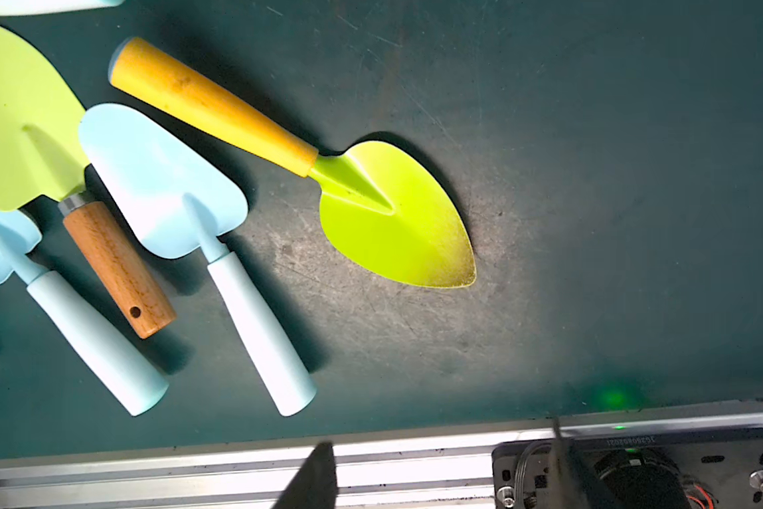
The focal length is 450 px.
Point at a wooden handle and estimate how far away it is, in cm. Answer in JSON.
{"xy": [149, 73], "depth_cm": 21.4}
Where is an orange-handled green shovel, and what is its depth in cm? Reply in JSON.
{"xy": [388, 212], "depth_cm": 26.7}
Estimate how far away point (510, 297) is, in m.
0.29
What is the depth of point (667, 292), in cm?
28.7
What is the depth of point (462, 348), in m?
0.30
